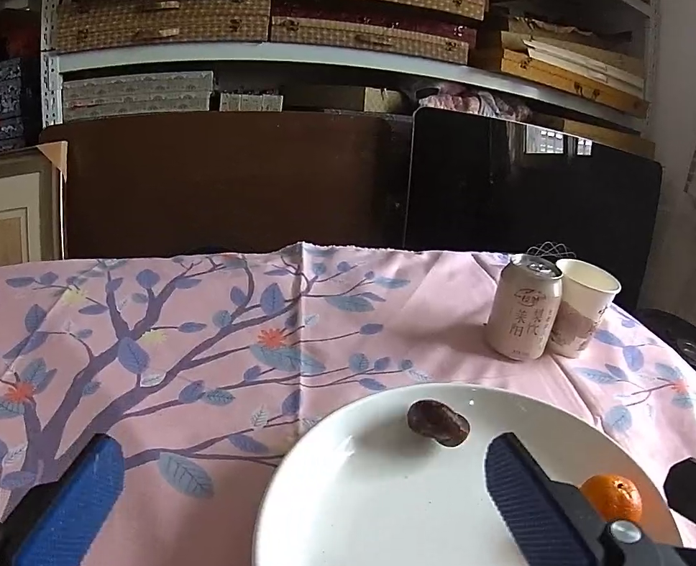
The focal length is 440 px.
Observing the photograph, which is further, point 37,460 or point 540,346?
point 540,346

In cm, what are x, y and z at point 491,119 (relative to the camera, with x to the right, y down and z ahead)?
(37.9, -42.7, 106.0)

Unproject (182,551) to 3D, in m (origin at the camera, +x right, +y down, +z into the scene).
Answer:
(-0.086, 0.143, 0.193)

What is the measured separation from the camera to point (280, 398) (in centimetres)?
32.8

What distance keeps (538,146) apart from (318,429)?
1.13m

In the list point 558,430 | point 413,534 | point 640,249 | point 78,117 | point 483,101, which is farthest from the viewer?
point 640,249

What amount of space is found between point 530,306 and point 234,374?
0.27 m

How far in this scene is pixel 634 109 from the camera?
4.022ft

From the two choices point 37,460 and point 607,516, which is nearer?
point 607,516

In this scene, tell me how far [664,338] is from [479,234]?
0.71 meters

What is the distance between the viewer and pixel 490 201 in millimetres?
1138

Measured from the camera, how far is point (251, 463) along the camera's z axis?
0.862ft

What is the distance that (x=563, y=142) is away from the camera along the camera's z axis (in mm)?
1126

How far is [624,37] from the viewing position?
124.6cm

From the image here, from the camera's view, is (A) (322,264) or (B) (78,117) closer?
(A) (322,264)

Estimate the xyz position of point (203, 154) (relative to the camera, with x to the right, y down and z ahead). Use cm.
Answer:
(-34.4, -31.9, 100.7)

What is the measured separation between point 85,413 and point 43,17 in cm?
106.7

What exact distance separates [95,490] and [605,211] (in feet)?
4.85

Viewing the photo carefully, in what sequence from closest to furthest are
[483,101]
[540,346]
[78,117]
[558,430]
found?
[558,430] → [540,346] → [78,117] → [483,101]

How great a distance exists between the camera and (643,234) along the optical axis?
129.6cm

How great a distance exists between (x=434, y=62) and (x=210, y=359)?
1.05m

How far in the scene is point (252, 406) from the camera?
1.033 feet

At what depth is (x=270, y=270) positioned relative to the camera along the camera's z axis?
19.38 inches
